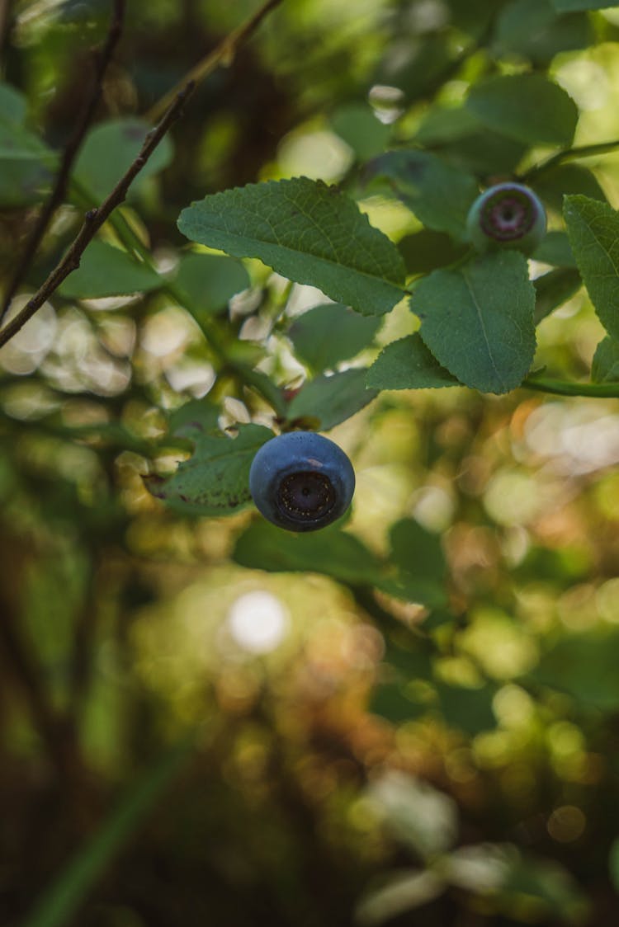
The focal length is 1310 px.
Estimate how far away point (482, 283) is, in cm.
10.9
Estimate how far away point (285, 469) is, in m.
0.103
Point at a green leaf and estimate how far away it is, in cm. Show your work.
Pixel: (303, 238)
Endpoints: (193, 203), (403, 277)
Apparent size = sqrt((403 - 193)^2 + (277 - 203)^2) = 223 px
Actual size: about 1.8 cm
Depth = focal length * actual size / apparent size = 1310 * 1.8 / 223 = 10.6 cm
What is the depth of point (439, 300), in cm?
10.7
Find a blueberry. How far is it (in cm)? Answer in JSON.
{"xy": [302, 481], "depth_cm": 10.5}
